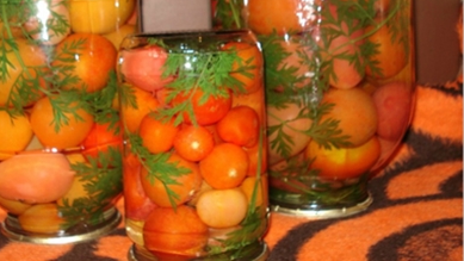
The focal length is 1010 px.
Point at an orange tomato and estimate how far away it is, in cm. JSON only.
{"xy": [33, 178], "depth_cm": 70.0}
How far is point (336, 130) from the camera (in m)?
0.730
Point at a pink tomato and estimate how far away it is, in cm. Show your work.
Pixel: (146, 68)
Endpoints: (122, 53), (168, 82)
Size in the image = sqrt((168 - 122)^2 + (82 - 53)^2) = 54 px
Real size ≈ 3.6 cm
Depth = focal length * real size / size in the image = 1010 * 3.6 / 54 = 67.3 cm
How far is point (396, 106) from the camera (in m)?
0.754
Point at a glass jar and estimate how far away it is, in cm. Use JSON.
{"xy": [322, 33], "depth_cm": 72.4}
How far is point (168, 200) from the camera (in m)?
0.656
